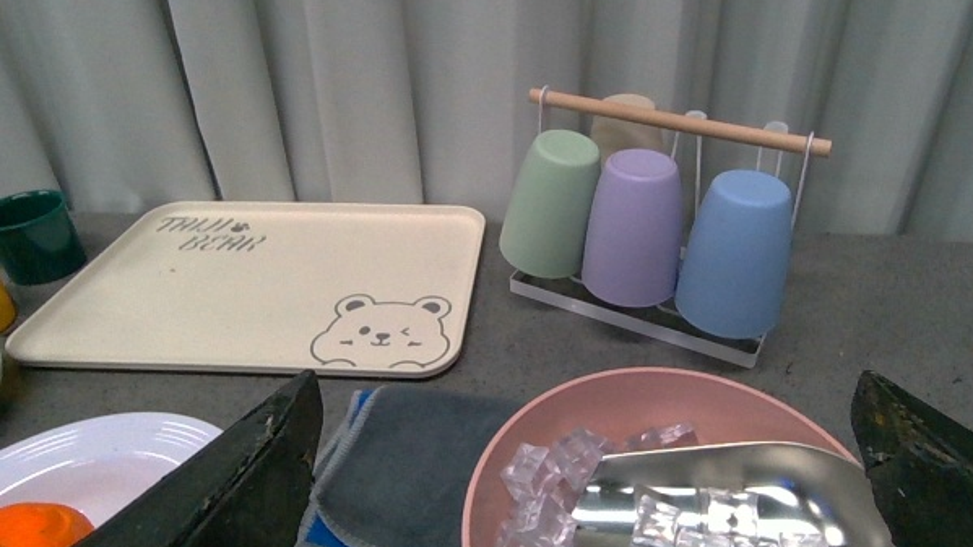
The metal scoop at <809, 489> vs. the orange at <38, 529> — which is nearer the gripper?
The metal scoop
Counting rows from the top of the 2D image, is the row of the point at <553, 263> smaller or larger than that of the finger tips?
Smaller
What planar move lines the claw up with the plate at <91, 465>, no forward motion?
289 mm left, 266 mm down
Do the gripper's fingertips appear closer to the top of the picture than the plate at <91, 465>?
Yes
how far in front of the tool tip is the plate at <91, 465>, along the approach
Approximately 212 mm
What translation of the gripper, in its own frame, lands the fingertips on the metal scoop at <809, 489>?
127 mm right, 182 mm down, 128 mm forward
